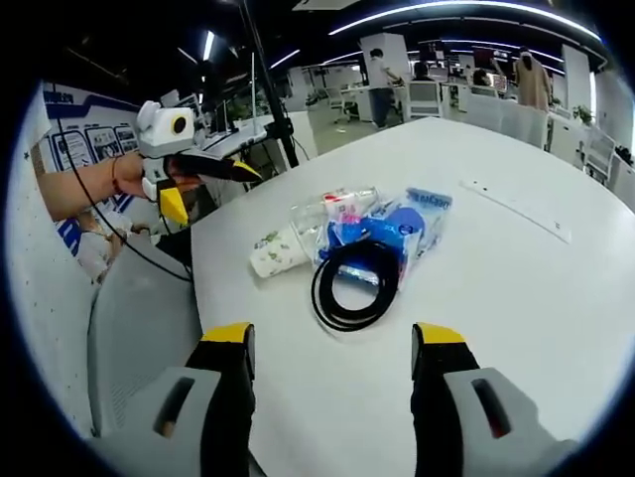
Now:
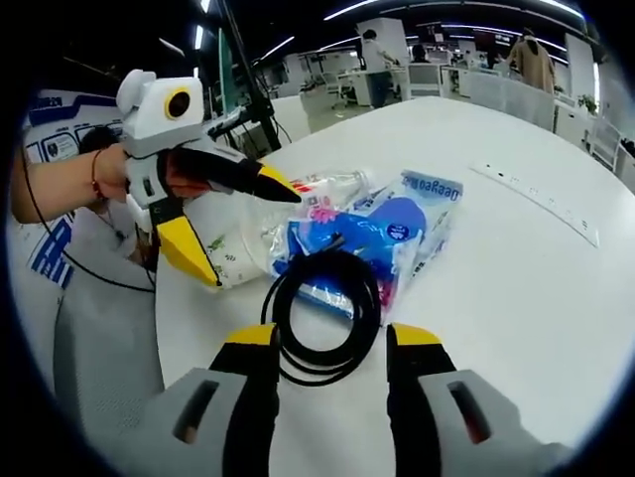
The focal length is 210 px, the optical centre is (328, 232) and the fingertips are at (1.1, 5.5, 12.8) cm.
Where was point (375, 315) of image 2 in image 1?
[394, 283]
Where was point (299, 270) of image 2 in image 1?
[339, 255]
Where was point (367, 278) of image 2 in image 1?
[391, 257]
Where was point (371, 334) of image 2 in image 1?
[390, 296]
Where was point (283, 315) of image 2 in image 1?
[327, 286]
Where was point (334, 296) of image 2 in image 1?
[365, 272]
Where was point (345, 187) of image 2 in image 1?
[365, 199]
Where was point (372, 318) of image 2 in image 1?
[392, 286]
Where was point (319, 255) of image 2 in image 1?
[354, 244]
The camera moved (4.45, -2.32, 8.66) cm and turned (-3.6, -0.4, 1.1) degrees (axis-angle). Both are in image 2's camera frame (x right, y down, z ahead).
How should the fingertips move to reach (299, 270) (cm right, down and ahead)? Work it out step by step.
Same point in image 1: (339, 255)
Lens distortion: small
With the camera's turn undone = (339, 255) rotated by (3.6, 0.4, -1.1) degrees = (341, 242)
Shift in x = 341 − 299 = 42 px
Pixels from centre = 341 − 328 = 13 px
Depth = (focal length × move right − pixels from centre × move ahead) / shift = (210 × 4.45 − 13 × 8.66) / 42 = (934.5 − 112.58) / 42 = 821.92 / 42 = 19.6 cm
Right of the camera ≈ -2.7 cm
Down from the camera ≈ 3.7 cm
Offset = (right, down, depth) − fingertips = (-2.7, 3.7, 19.6) − (1.1, 5.5, 12.8) = (-3.8, -1.8, 6.8) cm
Between the fingers? no
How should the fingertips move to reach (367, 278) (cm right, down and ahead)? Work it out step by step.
Same point in image 1: (391, 257)
Lens distortion: small
With the camera's turn undone = (391, 257) rotated by (3.6, 0.4, -1.1) degrees = (393, 243)
Shift in y = 243 − 278 = -35 px
Pixels from centre = 243 − 232 = 11 px
Depth = (focal length × move down − pixels from centre × move ahead) / shift = (210 × (-2.32) − 11 × 8.66) / (-35) = (-487.2 − 95.26) / (-35) = -582.46 / (-35) = 16.6 cm
Right of the camera ≈ 3.2 cm
Down from the camera ≈ 3.8 cm
Offset = (right, down, depth) − fingertips = (3.2, 3.8, 16.6) − (1.1, 5.5, 12.8) = (2.1, -1.7, 3.8) cm
Between the fingers? no
